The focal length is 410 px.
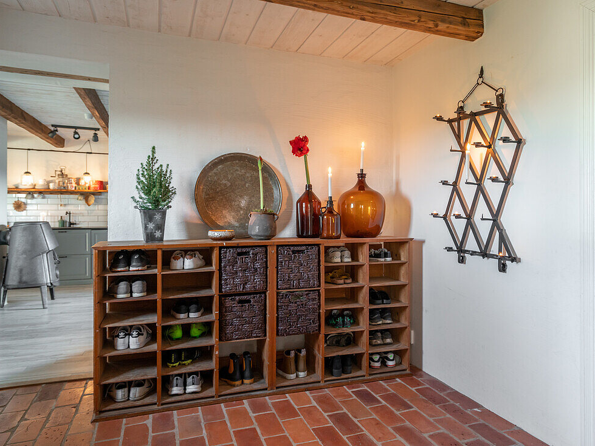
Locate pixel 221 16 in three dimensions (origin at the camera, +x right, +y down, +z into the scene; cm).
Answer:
(-48, -131, 261)

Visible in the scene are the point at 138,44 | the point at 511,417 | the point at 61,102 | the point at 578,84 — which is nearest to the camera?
the point at 578,84

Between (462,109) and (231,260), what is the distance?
1768 millimetres

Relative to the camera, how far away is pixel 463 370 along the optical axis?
2.66 m

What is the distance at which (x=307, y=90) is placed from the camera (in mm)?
3222

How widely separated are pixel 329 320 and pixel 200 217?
120 centimetres

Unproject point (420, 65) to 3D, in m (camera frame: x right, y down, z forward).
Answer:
(0.93, -1.19, 3.07)

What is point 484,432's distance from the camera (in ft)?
7.15

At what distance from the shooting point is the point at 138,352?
2.47m

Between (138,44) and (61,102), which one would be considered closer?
(138,44)

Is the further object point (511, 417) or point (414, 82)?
point (414, 82)

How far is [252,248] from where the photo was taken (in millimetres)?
2685

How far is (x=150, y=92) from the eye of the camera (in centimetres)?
287

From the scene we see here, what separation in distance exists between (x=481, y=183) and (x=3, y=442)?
296 centimetres

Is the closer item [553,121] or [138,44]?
[553,121]

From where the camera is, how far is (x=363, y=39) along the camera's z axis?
9.59ft

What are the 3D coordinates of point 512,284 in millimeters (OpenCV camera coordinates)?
(1215, 345, 2272)

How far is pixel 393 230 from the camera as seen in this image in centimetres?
344

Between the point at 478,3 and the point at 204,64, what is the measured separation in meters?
1.85

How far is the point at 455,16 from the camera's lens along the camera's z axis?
2.39 m

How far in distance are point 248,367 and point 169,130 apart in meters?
1.73

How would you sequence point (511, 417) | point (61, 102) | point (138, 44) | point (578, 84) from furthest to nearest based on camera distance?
point (61, 102) → point (138, 44) → point (511, 417) → point (578, 84)

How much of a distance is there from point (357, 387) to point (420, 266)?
101 centimetres
